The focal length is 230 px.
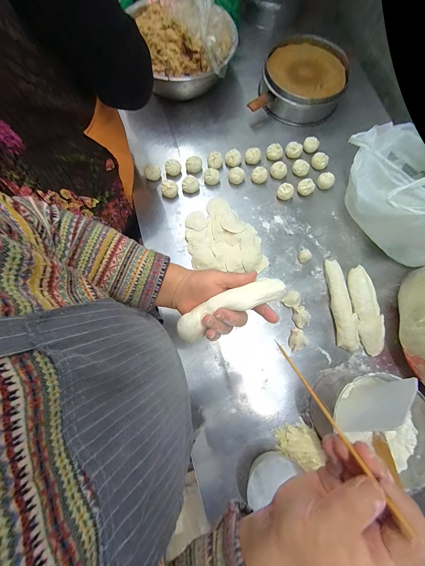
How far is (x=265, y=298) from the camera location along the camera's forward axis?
288 mm

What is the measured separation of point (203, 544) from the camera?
22.4cm

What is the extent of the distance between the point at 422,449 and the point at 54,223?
2.152ft

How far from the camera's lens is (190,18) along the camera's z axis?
56.2 cm

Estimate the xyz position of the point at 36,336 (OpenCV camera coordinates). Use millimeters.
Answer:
(-122, 37, 158)

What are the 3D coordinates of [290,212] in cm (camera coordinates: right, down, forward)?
(20.6, -18.6, 59.8)

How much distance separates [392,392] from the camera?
0.378 meters

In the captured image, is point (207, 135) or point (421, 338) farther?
point (207, 135)

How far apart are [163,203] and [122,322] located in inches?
17.26

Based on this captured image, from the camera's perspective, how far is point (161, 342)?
30.9cm

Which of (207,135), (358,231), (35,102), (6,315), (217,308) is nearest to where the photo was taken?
(6,315)

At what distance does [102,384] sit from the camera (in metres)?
0.189

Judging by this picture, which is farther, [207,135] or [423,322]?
[207,135]

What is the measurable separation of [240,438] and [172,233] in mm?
489

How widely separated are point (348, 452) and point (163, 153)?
2.381ft

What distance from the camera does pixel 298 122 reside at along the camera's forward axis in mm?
673

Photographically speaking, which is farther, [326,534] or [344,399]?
[344,399]

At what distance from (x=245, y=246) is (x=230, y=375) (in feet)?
0.976

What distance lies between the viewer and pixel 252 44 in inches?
28.93

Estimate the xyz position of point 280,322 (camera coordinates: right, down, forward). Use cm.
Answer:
(15.6, 9.0, 52.5)

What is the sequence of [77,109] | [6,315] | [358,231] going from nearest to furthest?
[6,315]
[77,109]
[358,231]

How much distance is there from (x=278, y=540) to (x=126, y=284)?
283 millimetres

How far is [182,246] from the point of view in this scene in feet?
1.855
